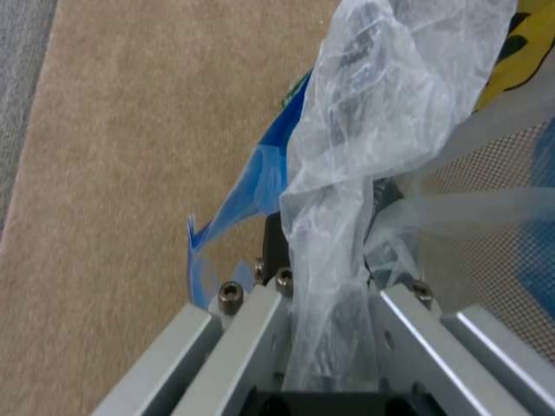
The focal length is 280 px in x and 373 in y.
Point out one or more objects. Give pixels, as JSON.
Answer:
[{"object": "bag", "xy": [370, 115]}]

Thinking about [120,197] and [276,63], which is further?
[276,63]

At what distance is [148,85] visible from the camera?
0.475 m

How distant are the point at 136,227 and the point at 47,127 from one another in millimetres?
193

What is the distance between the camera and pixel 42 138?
0.420 meters

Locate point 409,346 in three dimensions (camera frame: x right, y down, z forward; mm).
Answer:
(36, 28, 77)

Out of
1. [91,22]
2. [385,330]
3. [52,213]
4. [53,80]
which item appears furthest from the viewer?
[91,22]

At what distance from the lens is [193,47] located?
515mm

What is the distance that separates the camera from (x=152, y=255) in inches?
15.29

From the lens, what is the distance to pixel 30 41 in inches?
18.69

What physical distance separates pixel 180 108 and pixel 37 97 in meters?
0.221

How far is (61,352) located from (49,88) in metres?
0.316

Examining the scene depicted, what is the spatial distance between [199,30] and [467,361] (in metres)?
0.575

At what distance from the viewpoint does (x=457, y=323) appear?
0.079 m

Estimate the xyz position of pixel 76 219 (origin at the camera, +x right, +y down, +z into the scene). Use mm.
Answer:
(-282, 11, 390)

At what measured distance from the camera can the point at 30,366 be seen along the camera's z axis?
330mm

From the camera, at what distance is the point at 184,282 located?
37.8cm

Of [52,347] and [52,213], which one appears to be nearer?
[52,347]
